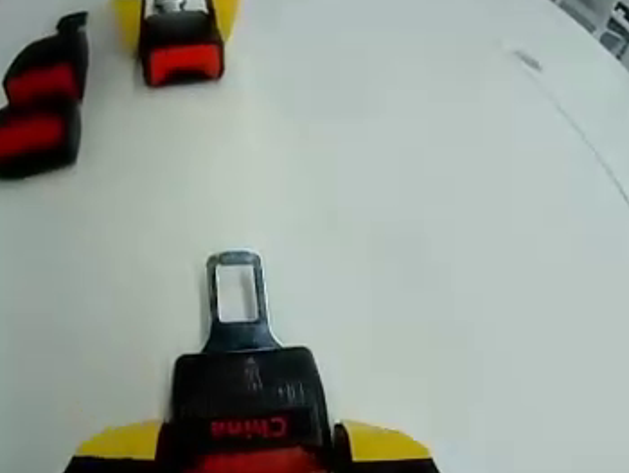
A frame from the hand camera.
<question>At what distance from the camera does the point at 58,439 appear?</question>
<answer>101 millimetres</answer>
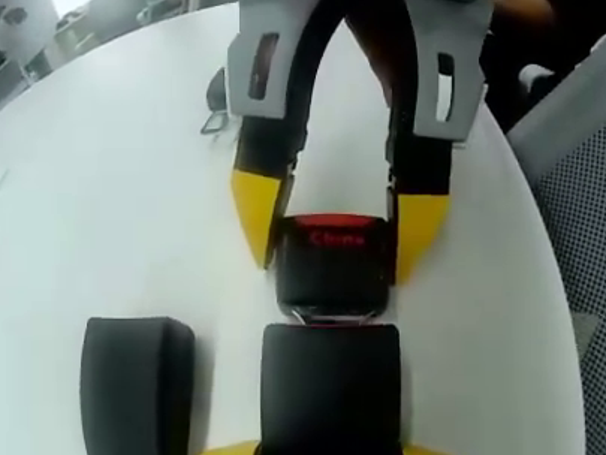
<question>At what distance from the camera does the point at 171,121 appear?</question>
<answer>244 millimetres</answer>
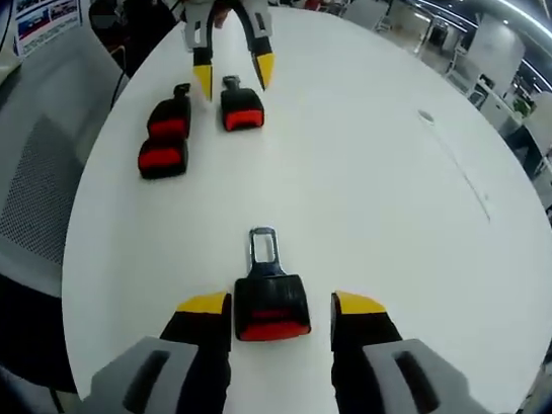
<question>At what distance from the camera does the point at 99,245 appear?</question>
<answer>151 millimetres</answer>
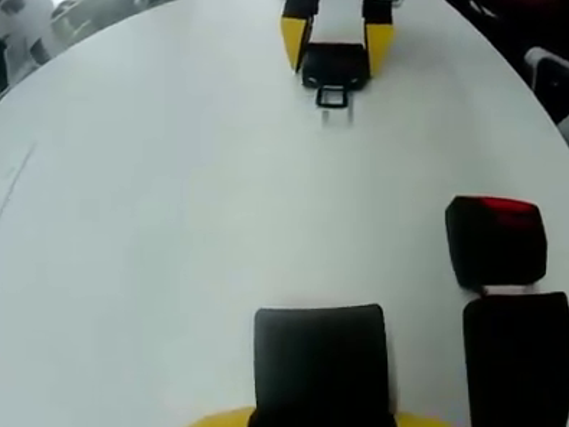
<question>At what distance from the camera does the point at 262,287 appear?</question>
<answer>153 millimetres</answer>
